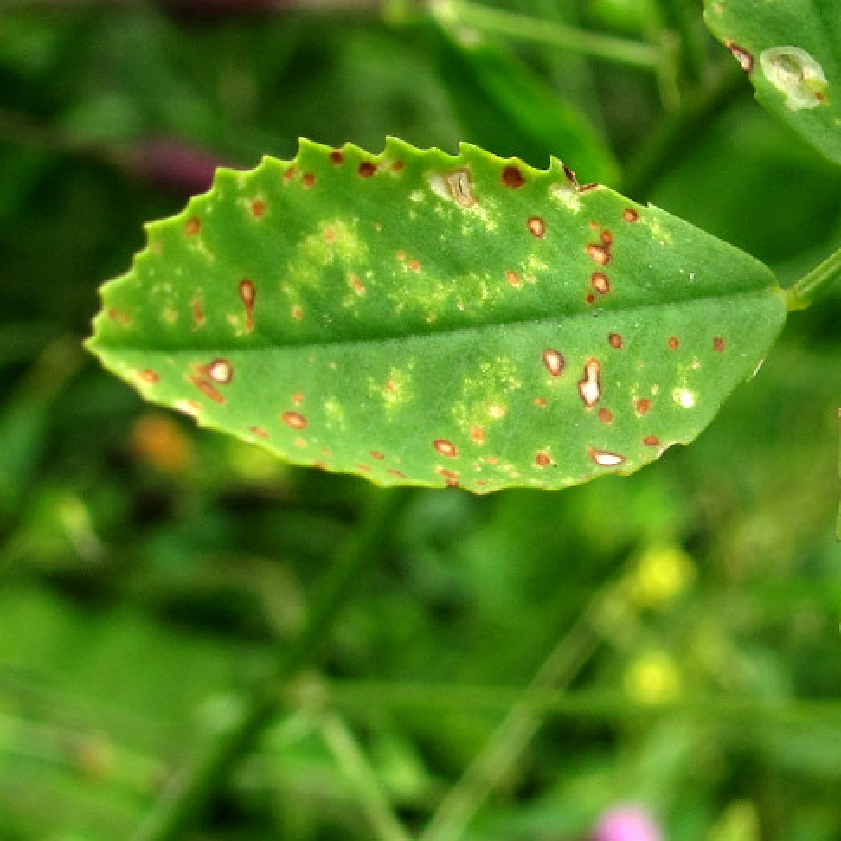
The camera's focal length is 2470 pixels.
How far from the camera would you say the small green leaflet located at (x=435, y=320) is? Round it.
9 centimeters.
